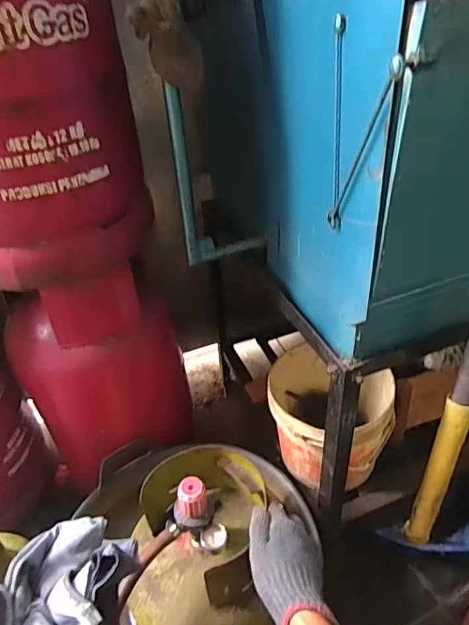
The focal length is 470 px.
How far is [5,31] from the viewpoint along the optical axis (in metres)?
0.453

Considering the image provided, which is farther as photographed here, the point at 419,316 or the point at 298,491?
the point at 298,491

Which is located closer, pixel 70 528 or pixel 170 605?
pixel 70 528

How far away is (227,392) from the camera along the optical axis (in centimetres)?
120.3

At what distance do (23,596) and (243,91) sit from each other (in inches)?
25.80

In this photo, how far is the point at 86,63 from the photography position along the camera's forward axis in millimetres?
523

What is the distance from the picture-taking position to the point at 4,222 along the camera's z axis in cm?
56.0

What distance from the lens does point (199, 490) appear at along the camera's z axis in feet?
1.988

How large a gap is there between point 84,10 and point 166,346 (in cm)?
50.6

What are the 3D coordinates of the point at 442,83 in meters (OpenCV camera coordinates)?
(0.308, -0.339, 0.689)

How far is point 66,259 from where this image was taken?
1.984 ft

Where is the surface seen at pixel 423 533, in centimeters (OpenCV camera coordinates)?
(30.7, 35.9, 75.5)

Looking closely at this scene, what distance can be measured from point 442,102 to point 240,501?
68.8 cm

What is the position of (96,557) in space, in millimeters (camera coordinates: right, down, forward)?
(-132, 236, 447)

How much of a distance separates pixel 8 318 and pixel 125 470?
34.5 centimetres

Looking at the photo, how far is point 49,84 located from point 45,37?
0.045 metres

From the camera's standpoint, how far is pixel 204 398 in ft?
4.019

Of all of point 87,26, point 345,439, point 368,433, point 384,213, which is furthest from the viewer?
point 368,433

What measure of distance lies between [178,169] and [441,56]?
1.385 ft

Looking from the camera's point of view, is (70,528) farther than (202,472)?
No

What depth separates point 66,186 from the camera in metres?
0.562

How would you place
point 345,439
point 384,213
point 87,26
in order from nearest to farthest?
point 384,213 → point 87,26 → point 345,439

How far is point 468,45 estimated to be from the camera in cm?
65.8
